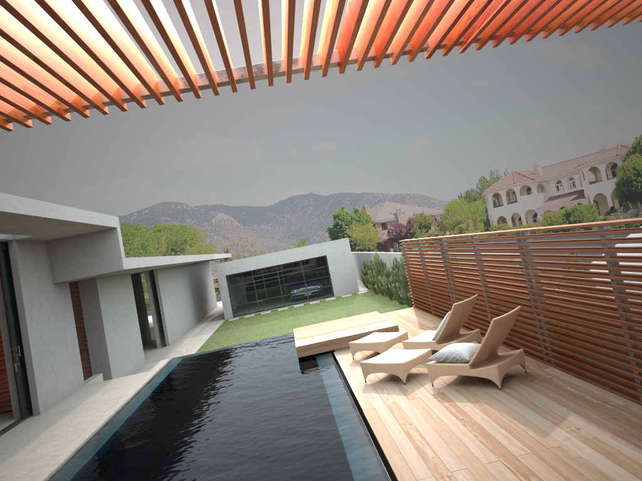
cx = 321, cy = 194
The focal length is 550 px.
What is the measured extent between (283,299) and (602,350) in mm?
22874

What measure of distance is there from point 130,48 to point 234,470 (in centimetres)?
459

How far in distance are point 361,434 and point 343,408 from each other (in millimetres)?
1057

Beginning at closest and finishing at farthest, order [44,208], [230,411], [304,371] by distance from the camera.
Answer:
[230,411] → [44,208] → [304,371]

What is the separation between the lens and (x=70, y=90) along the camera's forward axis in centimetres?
305

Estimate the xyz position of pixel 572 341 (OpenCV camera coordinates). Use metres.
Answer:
(2.84, 1.67, 6.26)

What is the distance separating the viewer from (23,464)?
7.26 metres

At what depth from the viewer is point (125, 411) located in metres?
9.16

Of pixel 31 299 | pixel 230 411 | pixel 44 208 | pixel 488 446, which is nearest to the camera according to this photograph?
pixel 488 446

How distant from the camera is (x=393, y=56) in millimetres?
3394

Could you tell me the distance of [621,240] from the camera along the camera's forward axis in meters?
5.01

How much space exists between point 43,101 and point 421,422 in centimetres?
487

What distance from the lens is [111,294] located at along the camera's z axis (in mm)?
15552

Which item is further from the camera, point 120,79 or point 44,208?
point 44,208

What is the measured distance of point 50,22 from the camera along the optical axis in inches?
89.4

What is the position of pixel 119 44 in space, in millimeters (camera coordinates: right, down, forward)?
(-886, -657, 2436)

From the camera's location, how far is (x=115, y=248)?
12.0 m

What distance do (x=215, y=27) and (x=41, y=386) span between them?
10.3 m

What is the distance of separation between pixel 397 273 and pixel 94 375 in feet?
34.7

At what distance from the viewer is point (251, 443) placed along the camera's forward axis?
632 centimetres

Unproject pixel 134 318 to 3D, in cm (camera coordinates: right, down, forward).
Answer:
(-582, 388, 1728)

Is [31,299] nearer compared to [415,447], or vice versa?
[415,447]

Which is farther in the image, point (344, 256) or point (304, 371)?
point (344, 256)
